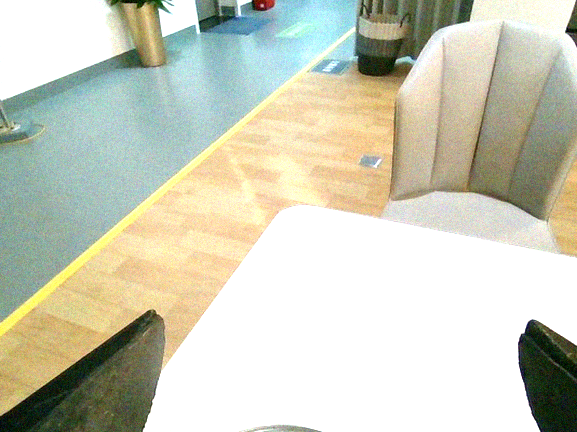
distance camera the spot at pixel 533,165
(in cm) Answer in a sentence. By my estimate, the spot at pixel 533,165 is 116.7 centimeters from the camera.
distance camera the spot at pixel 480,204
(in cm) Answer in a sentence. Measured from the camera, the spot at pixel 480,204 is 126.8 centimeters away.
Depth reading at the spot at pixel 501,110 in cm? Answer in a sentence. In this image, the depth of the spot at pixel 501,110 is roughly 118.9 centimeters.
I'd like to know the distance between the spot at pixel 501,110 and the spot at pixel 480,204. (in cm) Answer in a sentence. The distance separating the spot at pixel 501,110 and the spot at pixel 480,204 is roughly 27.1 centimeters.
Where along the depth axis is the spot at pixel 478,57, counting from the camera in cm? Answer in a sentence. The estimated depth of the spot at pixel 478,57 from the camera is 117.5 centimeters.
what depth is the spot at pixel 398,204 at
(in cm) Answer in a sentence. The photo places the spot at pixel 398,204 at a depth of 129.8 centimeters.
